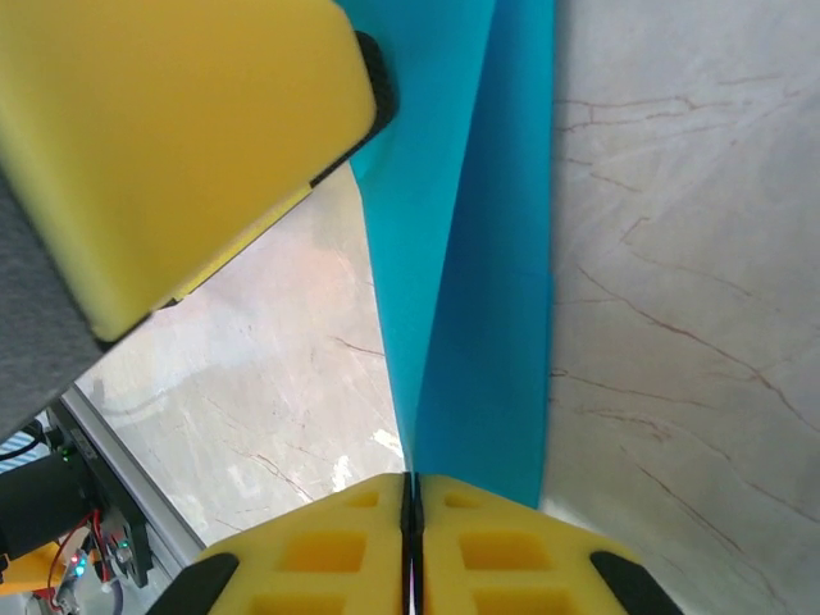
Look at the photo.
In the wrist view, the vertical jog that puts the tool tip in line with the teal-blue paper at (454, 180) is 54 mm up.
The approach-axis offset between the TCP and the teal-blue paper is 21 mm.
